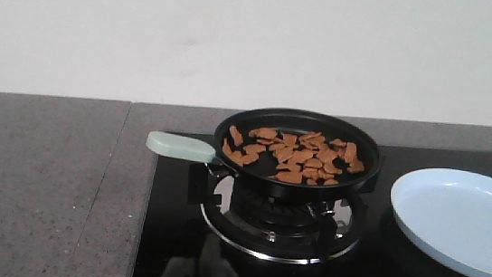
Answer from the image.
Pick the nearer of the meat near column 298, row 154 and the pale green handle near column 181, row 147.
Closer: the pale green handle
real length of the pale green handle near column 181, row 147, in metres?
0.060 m end to end.
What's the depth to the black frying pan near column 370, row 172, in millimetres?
Close to 409 mm.
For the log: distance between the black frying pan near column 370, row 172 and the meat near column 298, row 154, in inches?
~3.0 in
